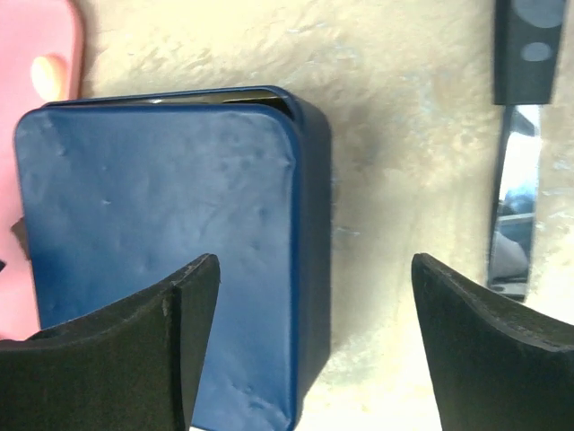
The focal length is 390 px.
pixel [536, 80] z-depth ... 17 centimeters
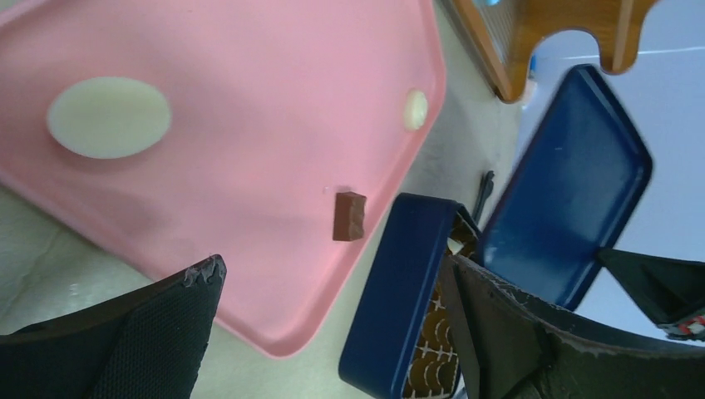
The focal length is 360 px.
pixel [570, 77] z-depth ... 27 centimeters
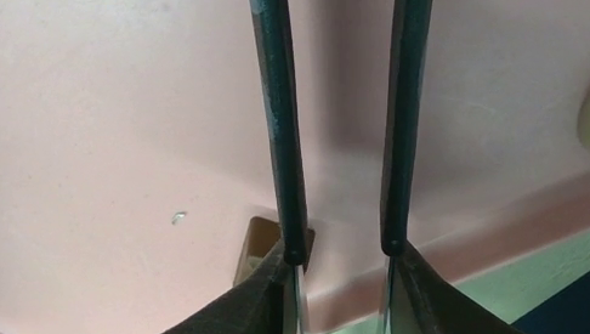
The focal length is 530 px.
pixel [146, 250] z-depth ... 18 centimeters
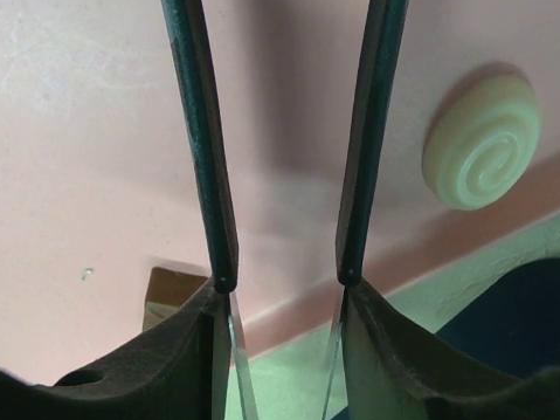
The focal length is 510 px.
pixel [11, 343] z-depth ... 21 centimeters
